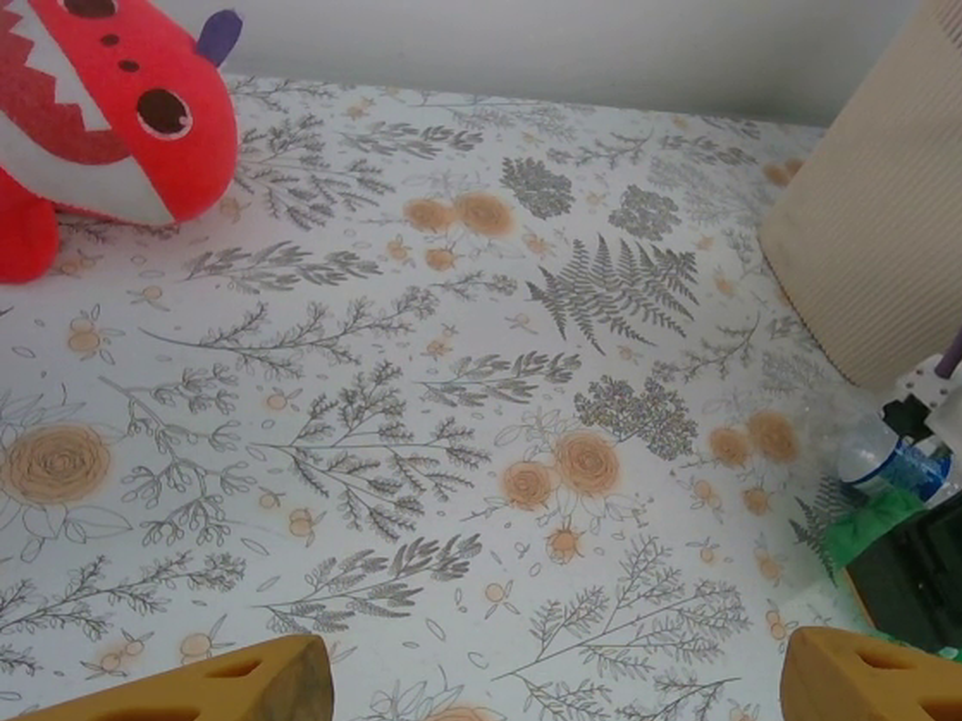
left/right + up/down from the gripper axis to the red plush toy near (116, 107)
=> left: 20.1 cm and up: 6.7 cm
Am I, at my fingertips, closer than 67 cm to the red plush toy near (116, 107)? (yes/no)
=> yes
